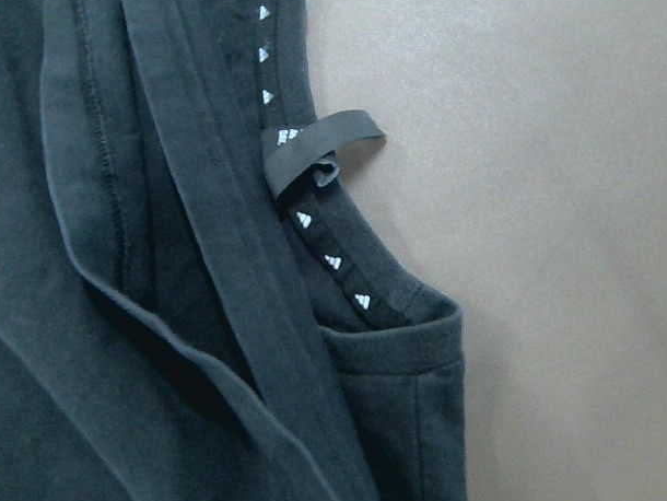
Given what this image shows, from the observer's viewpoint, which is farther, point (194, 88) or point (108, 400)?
point (194, 88)

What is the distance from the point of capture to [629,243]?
18.2 cm

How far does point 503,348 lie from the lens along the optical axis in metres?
0.180

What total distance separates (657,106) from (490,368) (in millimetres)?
119

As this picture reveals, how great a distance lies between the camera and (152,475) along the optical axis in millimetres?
153

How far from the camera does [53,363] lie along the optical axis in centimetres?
16.3

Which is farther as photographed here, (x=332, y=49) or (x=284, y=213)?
(x=332, y=49)

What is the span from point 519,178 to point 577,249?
0.034m

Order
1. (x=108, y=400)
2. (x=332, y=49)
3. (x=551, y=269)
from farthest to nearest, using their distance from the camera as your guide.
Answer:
(x=332, y=49), (x=551, y=269), (x=108, y=400)

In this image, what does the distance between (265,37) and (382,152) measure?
7.2cm

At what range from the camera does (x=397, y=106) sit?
0.206m

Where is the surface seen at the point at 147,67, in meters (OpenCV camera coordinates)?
(-0.073, -0.072, 0.200)

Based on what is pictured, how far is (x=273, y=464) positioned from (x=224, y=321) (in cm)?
5.5

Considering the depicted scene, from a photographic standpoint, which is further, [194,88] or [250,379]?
[194,88]

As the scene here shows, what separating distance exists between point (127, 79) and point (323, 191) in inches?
3.78

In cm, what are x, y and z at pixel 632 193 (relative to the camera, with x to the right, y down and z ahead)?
(11.1, -2.1, 18.6)

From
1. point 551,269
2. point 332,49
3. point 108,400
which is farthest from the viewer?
point 332,49

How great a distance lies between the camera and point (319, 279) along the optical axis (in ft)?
0.629

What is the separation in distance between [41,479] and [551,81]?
0.248 metres

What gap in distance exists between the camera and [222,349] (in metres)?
0.183

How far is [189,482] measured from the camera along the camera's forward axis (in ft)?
0.505

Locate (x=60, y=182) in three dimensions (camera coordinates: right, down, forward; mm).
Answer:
(-97, -24, 181)

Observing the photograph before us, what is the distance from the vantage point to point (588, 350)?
176 millimetres
